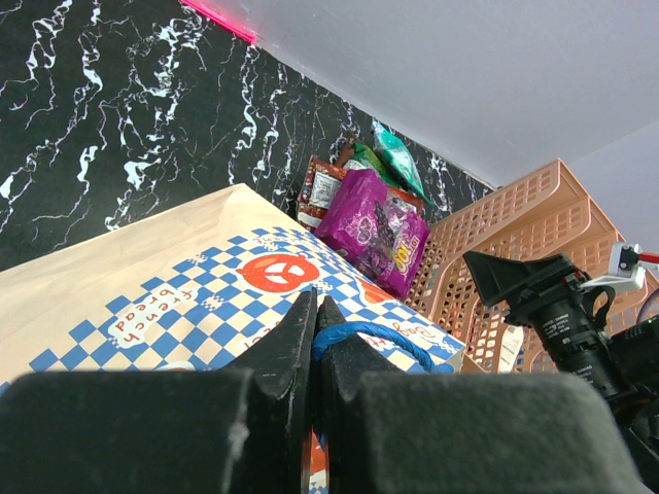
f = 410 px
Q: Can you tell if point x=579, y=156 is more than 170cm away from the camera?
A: No.
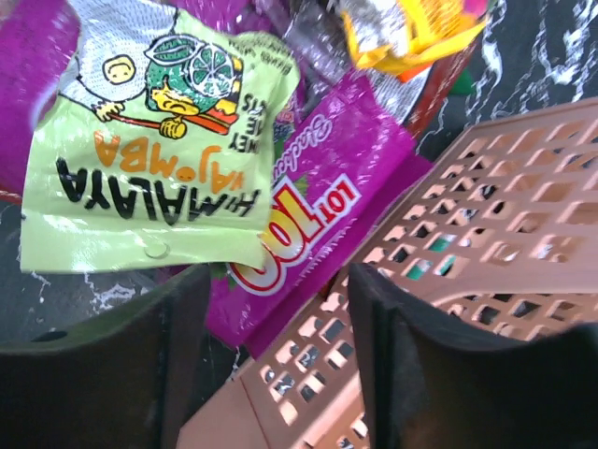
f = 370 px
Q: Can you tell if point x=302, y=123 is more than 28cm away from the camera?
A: No.
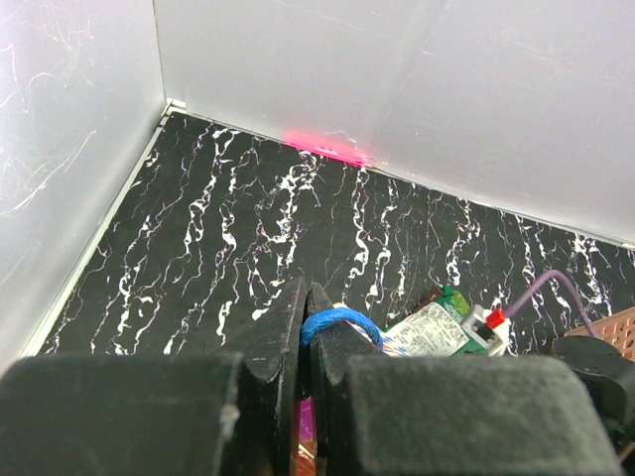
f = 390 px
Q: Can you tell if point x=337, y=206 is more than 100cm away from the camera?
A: No.
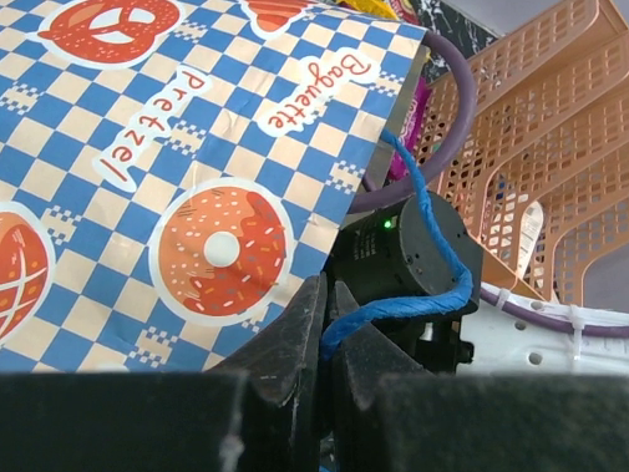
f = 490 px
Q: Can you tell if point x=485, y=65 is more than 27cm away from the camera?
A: Yes.
